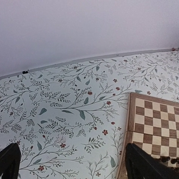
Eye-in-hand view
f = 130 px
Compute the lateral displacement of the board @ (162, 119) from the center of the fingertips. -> Maybe 28.5 cm right.
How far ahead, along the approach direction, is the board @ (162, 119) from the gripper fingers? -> The board @ (162, 119) is 18.9 cm ahead.
